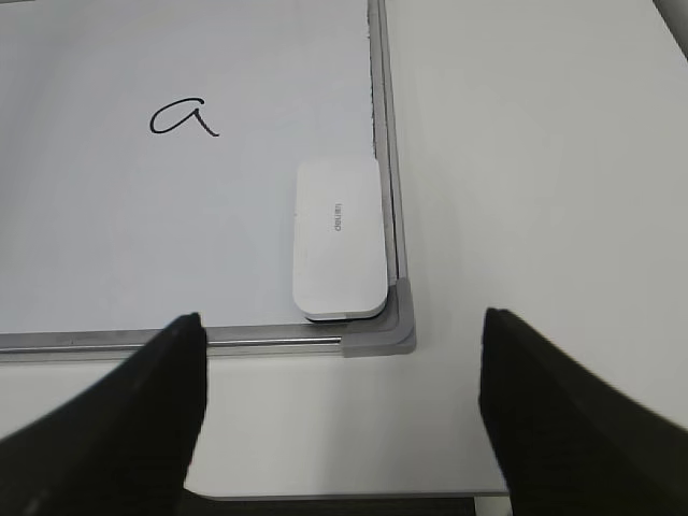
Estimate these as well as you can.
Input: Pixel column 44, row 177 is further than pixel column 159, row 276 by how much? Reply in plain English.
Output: That's about 68 millimeters.
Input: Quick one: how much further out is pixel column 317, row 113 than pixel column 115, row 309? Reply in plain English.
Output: 92 millimeters farther.
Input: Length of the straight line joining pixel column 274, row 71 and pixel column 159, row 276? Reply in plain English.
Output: It's about 229 millimeters.
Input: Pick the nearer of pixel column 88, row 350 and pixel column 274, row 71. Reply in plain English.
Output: Going with pixel column 88, row 350.
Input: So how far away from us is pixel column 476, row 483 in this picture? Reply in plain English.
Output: The camera is 291 millimeters from pixel column 476, row 483.
